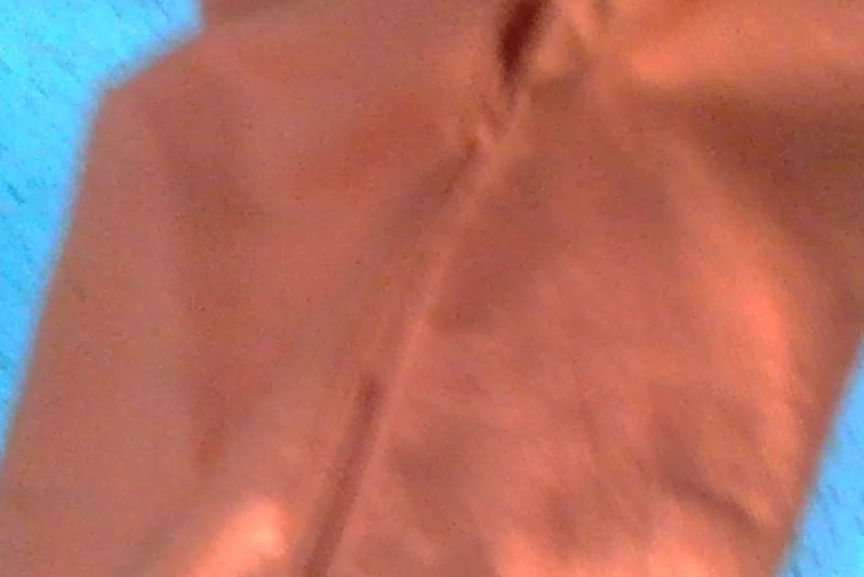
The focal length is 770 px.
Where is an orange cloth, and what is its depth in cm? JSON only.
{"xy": [481, 364], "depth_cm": 20.6}
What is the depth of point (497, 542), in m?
0.205
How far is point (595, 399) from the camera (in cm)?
20.0
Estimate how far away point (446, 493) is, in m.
0.208
